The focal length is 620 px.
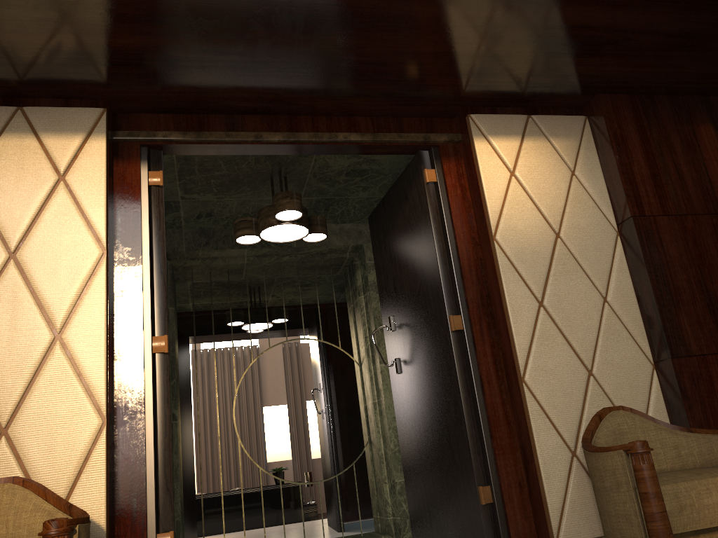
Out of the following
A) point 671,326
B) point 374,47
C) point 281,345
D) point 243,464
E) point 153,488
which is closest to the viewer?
point 153,488

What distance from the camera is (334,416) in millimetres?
4090

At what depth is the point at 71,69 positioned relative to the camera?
87.9 inches

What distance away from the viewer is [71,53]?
7.05ft

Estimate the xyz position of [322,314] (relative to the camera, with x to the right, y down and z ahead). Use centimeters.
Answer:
(-25, 31, 430)

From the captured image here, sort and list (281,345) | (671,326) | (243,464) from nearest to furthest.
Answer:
(671,326)
(243,464)
(281,345)

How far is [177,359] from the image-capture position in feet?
13.1

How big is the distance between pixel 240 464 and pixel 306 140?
7.26 ft

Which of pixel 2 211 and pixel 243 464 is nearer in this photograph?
pixel 2 211

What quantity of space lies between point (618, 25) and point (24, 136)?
2.26 meters

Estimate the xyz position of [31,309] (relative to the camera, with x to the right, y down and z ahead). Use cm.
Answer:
(-109, 14, 207)

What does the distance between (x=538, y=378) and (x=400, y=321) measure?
856mm

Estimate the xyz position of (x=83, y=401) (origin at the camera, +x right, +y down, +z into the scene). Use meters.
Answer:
(-0.89, 0.43, 2.02)

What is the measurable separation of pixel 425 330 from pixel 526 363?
20.9 inches

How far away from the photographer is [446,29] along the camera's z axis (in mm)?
2277

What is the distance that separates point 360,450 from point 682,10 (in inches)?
118

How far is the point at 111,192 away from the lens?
2374 mm

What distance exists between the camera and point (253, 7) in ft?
6.72

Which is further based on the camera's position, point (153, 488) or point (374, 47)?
point (374, 47)

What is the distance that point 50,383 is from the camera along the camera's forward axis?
79.2 inches

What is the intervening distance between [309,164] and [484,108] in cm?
100

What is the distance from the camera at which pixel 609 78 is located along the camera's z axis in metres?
2.72

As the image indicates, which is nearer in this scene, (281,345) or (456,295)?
(456,295)
